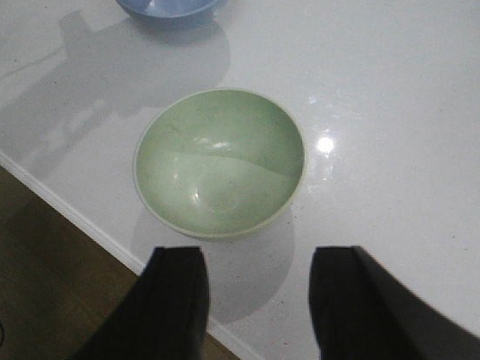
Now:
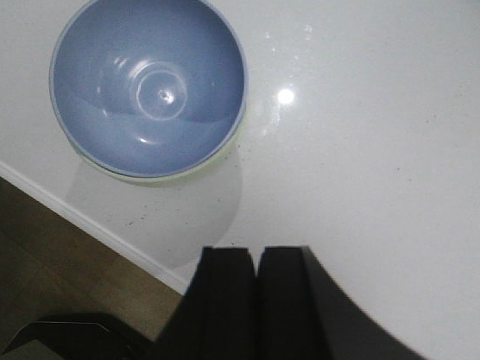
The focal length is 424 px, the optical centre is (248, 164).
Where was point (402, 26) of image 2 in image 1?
[454, 93]
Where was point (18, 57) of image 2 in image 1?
[91, 111]
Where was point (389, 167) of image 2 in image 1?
[442, 233]
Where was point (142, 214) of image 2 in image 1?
hidden
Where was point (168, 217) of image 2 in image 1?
[221, 270]
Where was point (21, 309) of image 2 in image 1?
[56, 344]
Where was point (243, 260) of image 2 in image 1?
on the gripper
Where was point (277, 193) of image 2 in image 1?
hidden
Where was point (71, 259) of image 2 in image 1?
[108, 296]
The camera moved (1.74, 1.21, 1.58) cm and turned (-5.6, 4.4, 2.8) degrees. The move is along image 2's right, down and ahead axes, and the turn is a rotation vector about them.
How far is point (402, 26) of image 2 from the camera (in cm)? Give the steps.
Match in image 1: (454, 93)
Lens distortion: small
With the camera's turn undone = (454, 93) rotated by (5.6, -4.4, -2.8) degrees = (415, 43)
Shift in y = 43 − 26 = 17 px
Pixels from centre = 43 − 164 = -121 px
Depth = (focal length × move down − pixels from centre × move ahead) ÷ shift = (424 × 1.21 − (-121) × 1.58) ÷ 17 = (513.04 − (-191.18)) ÷ 17 = 704.22 ÷ 17 = 41.4 cm
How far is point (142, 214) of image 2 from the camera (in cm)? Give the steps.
Match in image 1: hidden, so can't triangulate
Estimated depth ≈ 33.4 cm
